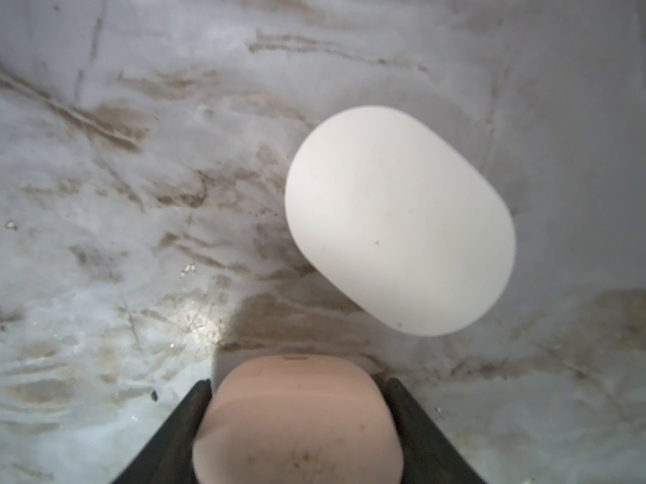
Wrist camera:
1. I want the one farther from the camera, point [62, 313] or the pale pink charging case at [296, 418].
[a] the pale pink charging case at [296, 418]
[b] point [62, 313]
[b] point [62, 313]
2. i need the depth for the white case at [399, 218]
[a] 6.6 cm
[b] 1.4 cm
[c] 0.7 cm
[d] 3.1 cm
[a] 6.6 cm
3. Which is farther away in this picture, point [323, 211] or point [542, 250]?
[a] point [323, 211]
[b] point [542, 250]
[b] point [542, 250]
4. I need to know which is nearer the camera, point [101, 177] or point [488, 452].
[a] point [101, 177]
[b] point [488, 452]
[a] point [101, 177]
5. Could you estimate how far point [237, 430] is from the camera?
[a] 7.0 cm
[b] 3.3 cm
[a] 7.0 cm
